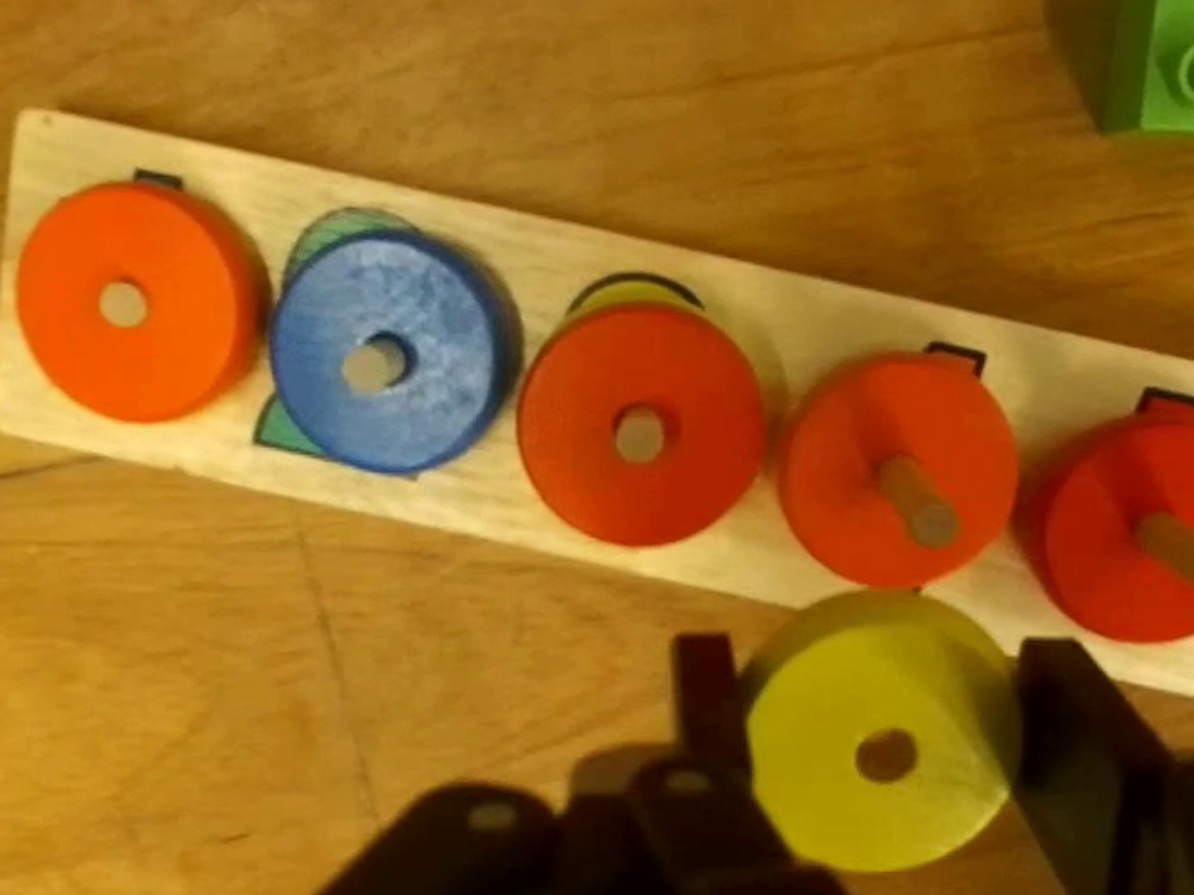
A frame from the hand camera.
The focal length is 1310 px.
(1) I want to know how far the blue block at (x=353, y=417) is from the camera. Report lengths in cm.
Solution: 21 centimetres.
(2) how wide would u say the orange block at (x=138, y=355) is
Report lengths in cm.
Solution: The orange block at (x=138, y=355): about 4 centimetres.
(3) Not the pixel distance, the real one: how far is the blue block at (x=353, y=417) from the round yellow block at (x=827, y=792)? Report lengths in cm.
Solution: Estimated: 10 centimetres.
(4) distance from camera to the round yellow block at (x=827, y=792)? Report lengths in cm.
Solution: Its depth is about 16 centimetres.
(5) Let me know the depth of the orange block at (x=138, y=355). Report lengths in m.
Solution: Approximately 0.21 metres.
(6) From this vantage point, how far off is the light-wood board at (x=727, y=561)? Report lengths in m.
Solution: It's roughly 0.22 metres from the lens.
